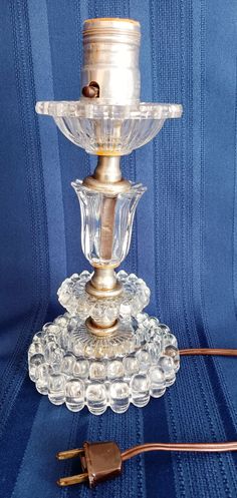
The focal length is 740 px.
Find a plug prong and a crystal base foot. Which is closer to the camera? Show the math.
Plug prong: at (72, 479), depth ≈ 43.2 cm
Crystal base foot: at (102, 363), depth ≈ 49.9 cm
Comparison: 43.2 < 49.9
Closer: plug prong
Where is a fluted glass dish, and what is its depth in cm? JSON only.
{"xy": [108, 123], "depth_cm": 43.4}
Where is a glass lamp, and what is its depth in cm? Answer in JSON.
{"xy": [109, 201], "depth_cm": 47.3}
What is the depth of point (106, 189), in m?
0.465
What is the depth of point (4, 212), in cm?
61.5
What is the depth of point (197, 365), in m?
0.551
